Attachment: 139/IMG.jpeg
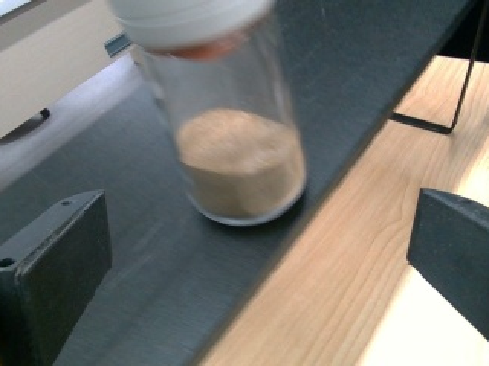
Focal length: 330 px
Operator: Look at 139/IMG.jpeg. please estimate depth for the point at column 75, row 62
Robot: Roughly 142 centimetres
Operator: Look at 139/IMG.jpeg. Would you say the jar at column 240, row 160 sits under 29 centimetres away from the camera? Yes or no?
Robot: Yes
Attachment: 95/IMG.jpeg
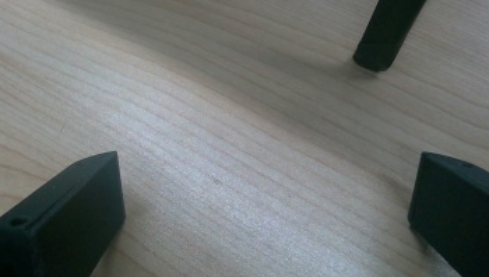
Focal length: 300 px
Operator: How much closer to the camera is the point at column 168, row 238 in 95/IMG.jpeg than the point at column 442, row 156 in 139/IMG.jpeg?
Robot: 35 centimetres
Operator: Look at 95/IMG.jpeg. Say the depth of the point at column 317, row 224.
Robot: Roughly 9 centimetres
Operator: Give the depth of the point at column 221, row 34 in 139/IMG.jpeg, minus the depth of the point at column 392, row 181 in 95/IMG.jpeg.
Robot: 3 centimetres
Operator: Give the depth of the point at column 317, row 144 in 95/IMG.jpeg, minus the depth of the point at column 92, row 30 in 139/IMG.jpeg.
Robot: -130 centimetres
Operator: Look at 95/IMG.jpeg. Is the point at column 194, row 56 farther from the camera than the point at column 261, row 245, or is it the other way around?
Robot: The point at column 194, row 56
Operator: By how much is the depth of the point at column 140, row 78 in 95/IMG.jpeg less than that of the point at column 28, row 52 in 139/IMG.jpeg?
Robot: 116 centimetres
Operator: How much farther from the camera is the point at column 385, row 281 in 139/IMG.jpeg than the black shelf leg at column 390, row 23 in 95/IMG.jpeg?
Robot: 24 centimetres
